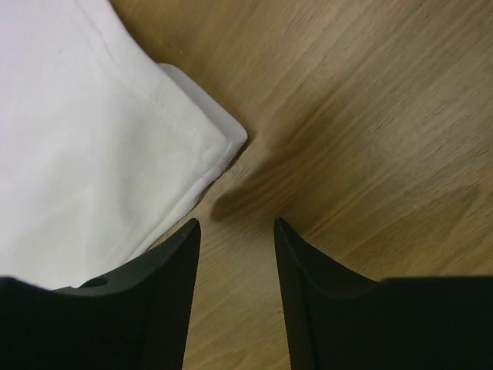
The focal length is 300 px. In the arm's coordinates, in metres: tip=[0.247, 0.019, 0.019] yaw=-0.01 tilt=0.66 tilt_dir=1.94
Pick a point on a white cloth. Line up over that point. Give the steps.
White cloth: pixel (110, 152)
Going straight down, the gripper lands at: (240, 221)
Offset right in the image ~ -0.072 m
Offset up in the image ~ 0.034 m
Image right, in the arm's axes = (cos(yaw), sin(yaw)) = (cos(-0.01), sin(-0.01)) = (1.000, -0.010)
Image up, in the arm's axes = (-sin(yaw), cos(yaw)) = (0.010, 1.000)
Move = offset right * image right + offset up * image up = -0.072 * (1.000, -0.010) + 0.034 * (0.010, 1.000) = (-0.072, 0.035) m
Target = tip + move = (0.247, 0.019) + (-0.072, 0.035) = (0.175, 0.054) m
Length of the move = sqrt((-0.072)**2 + 0.035**2) = 0.080 m
Lined up before moving (within 0.02 m)? 0.080 >= 0.02, so no
